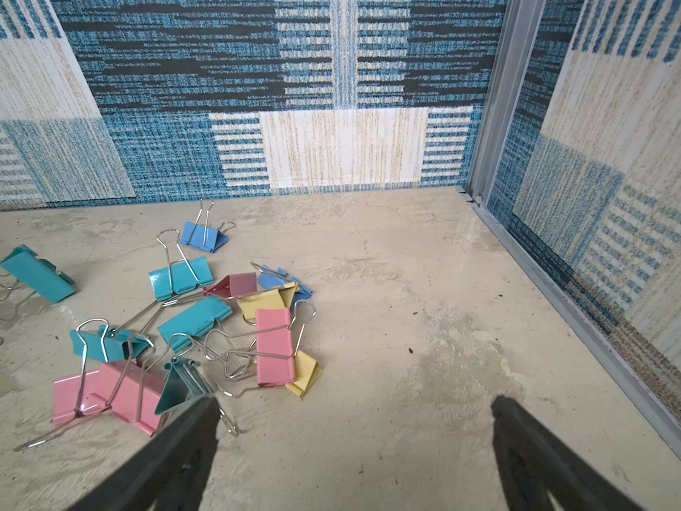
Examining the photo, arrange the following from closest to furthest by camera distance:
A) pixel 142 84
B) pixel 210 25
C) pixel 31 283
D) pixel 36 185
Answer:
pixel 31 283 < pixel 210 25 < pixel 142 84 < pixel 36 185

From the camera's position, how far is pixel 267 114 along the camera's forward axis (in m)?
0.422

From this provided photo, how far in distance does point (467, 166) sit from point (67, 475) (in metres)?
0.538

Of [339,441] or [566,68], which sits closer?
[339,441]

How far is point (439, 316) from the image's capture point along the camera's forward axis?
264 mm

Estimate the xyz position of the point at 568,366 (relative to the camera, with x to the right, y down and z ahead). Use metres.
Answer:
(0.184, 0.083, 0.223)

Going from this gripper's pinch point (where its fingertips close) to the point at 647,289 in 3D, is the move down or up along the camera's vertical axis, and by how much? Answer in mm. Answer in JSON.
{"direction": "up", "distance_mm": 22}

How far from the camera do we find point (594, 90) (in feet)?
0.868

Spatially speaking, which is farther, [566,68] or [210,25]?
[210,25]

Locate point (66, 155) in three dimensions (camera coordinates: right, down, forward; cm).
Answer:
(-40.0, -13.7, 44.1)

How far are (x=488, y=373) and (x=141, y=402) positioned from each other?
9.82 inches

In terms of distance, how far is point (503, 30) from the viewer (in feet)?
1.219

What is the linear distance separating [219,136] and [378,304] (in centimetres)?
33.9

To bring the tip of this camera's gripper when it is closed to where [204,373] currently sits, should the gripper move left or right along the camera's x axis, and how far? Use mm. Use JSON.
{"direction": "left", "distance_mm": 111}

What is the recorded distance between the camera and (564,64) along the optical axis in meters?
0.297

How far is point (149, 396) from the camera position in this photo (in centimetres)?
19.9

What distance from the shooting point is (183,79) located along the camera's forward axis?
1.292 ft

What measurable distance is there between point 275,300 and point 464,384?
0.532ft

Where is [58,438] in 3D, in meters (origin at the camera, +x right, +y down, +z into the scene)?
(-0.186, 0.113, 0.200)

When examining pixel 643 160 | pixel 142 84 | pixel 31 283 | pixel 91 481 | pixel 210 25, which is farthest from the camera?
pixel 142 84

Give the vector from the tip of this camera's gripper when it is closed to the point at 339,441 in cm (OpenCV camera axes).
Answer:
(-0.6, 6.4, 9.4)

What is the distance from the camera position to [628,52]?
0.760 ft

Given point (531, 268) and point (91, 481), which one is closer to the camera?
point (91, 481)

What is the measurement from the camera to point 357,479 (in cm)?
17.3

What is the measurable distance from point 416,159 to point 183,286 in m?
0.368

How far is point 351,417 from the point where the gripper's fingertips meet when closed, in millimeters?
118

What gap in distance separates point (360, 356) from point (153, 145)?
1.390ft
